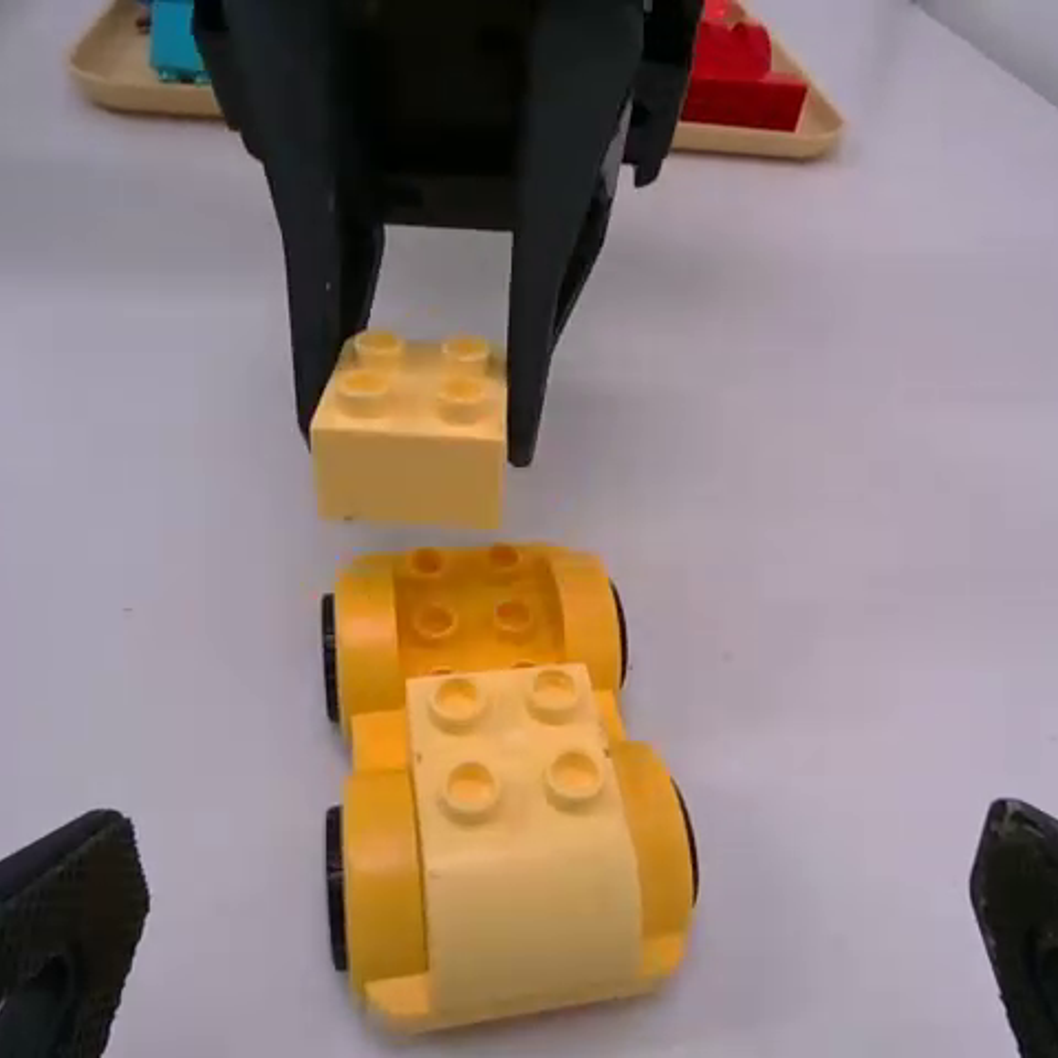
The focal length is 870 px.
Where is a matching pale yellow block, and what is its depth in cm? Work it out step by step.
Pixel: (408, 459)
Edges: (311, 424), (503, 433)
Size in pixels = √((503 - 311)² + (433 - 424)²) = 192 px
True size ≈ 3.1 cm
Depth = focal length · true size / size in pixels = 870 · 3.1 / 192 = 14.0 cm
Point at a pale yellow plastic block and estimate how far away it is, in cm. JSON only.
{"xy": [527, 880], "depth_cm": 12.5}
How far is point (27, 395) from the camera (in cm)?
24.5
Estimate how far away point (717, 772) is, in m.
0.185
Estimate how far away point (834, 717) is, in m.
0.198
